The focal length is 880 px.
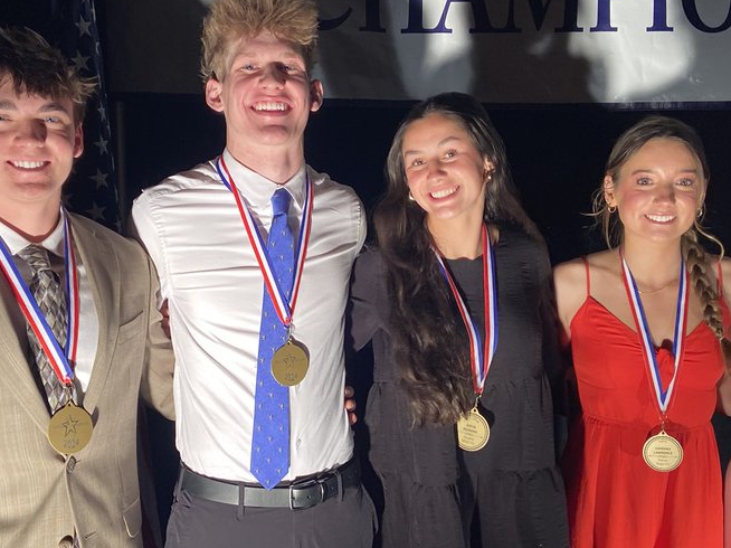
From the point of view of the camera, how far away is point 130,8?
3310 millimetres

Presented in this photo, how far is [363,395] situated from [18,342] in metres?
1.79

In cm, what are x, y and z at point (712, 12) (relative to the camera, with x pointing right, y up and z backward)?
(140, 105, -363)

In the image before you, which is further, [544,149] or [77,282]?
[544,149]

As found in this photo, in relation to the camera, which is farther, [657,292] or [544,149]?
[544,149]

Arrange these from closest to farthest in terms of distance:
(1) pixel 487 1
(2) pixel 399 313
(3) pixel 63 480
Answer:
(3) pixel 63 480 < (2) pixel 399 313 < (1) pixel 487 1

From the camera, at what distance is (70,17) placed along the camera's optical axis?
2.82m

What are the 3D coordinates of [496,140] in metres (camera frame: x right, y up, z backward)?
(0.40, 0.40, -2.71)

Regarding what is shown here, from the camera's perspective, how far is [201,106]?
3.50 metres

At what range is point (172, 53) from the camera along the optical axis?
3335 millimetres

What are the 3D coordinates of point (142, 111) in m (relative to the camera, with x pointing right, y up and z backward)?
(-0.88, 0.64, -3.50)

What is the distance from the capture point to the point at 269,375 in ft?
7.76

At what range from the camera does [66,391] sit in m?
2.08

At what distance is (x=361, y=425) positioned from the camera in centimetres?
341

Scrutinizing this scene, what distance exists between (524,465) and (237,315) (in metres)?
0.93

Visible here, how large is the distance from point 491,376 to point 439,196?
54cm

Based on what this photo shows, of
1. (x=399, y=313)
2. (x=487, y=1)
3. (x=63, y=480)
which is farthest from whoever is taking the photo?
(x=487, y=1)

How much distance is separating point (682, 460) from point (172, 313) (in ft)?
5.14

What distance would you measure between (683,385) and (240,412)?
4.39ft

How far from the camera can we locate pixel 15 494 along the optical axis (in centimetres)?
201

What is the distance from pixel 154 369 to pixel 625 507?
147 cm

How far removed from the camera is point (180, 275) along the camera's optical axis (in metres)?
2.45

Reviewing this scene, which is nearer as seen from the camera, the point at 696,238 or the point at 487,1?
the point at 696,238
